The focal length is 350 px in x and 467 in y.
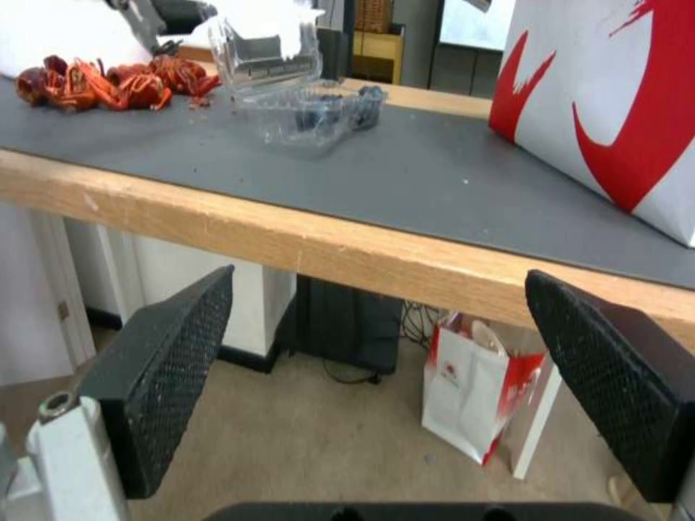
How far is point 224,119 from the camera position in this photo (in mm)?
413

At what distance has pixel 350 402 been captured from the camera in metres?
1.165

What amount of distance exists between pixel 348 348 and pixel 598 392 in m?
1.175

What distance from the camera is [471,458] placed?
1048mm

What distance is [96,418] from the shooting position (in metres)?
0.063

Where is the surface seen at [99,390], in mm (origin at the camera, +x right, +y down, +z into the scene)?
(-47, 19, 67)

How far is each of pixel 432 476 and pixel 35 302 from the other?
1241 mm

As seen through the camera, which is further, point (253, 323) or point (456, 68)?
point (456, 68)

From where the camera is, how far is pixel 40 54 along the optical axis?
44.9cm

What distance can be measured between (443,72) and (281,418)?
7.453 ft

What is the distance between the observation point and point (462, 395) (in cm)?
100.4

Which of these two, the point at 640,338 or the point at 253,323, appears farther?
the point at 253,323

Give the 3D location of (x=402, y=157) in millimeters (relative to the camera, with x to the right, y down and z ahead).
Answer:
(56, -79, 363)

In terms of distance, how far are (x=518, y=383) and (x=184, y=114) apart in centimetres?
92.2

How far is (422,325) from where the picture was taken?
4.857ft

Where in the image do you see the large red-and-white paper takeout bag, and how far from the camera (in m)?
[609, 109], 0.303 m

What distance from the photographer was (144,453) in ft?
0.229

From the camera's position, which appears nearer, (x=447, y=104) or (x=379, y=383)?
(x=447, y=104)
